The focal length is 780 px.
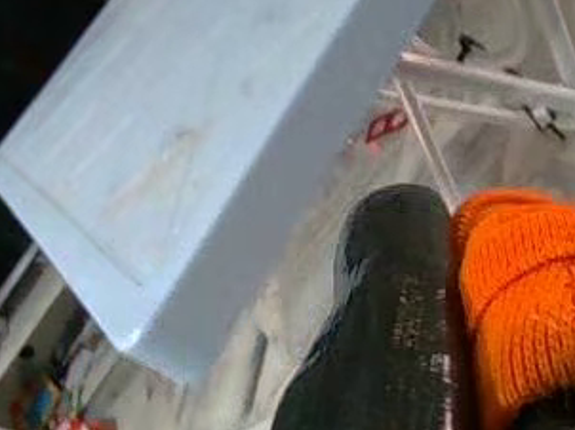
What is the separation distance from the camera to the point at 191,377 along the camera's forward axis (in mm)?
409

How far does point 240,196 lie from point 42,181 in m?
0.41

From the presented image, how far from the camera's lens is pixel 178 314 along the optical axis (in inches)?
15.67

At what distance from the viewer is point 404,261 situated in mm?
68

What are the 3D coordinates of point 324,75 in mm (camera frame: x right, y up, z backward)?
(20, 74, -408)

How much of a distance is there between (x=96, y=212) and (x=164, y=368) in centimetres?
19.7

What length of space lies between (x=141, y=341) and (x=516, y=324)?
13.89 inches

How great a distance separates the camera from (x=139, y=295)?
42.2cm

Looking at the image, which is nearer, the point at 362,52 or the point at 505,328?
the point at 505,328

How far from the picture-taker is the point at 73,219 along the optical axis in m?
0.60

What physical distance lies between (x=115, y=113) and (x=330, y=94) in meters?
0.33

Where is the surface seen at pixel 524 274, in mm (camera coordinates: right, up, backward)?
(20, -5, -63)

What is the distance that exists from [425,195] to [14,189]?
82.3 centimetres

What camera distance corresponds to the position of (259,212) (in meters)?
0.41

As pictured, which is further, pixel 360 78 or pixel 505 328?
pixel 360 78

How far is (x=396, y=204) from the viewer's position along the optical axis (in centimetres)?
7.8

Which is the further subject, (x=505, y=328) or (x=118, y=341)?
(x=118, y=341)

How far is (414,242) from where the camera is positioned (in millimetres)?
71

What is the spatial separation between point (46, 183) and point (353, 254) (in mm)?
711

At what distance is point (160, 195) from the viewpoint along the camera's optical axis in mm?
482

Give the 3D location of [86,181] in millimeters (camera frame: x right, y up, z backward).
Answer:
(-154, 27, -635)
